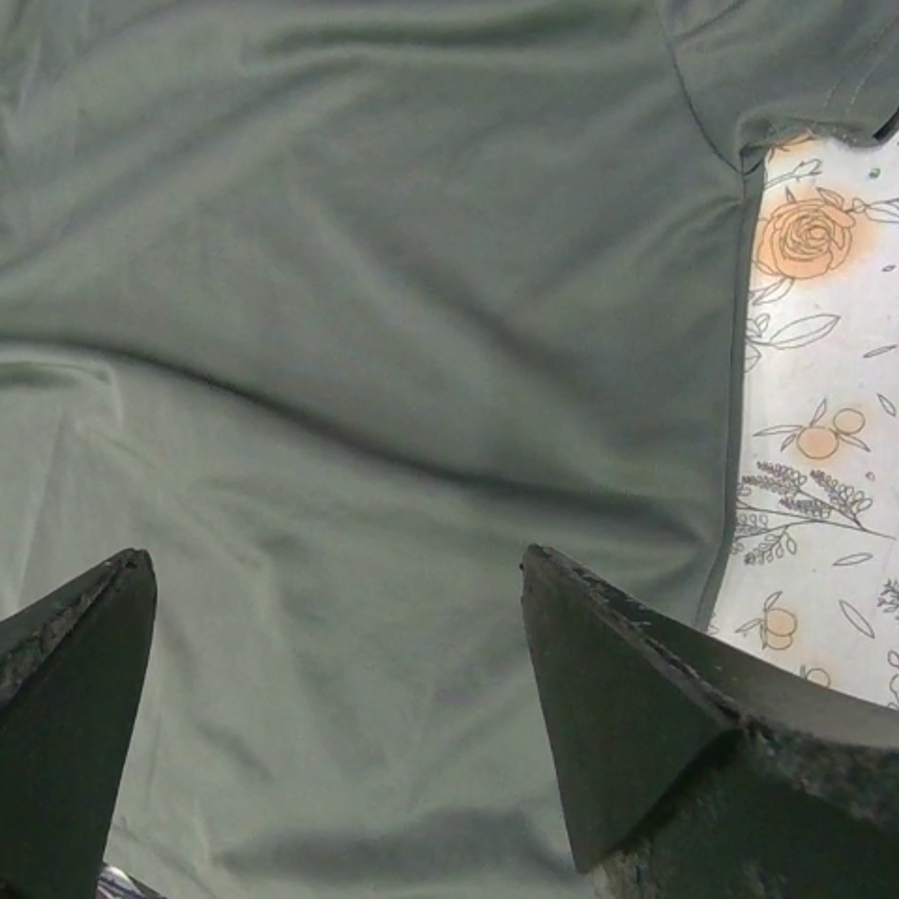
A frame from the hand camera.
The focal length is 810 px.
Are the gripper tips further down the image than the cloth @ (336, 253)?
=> yes
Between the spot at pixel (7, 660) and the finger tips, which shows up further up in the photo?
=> the finger tips
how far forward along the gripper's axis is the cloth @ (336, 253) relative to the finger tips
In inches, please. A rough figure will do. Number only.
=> 8
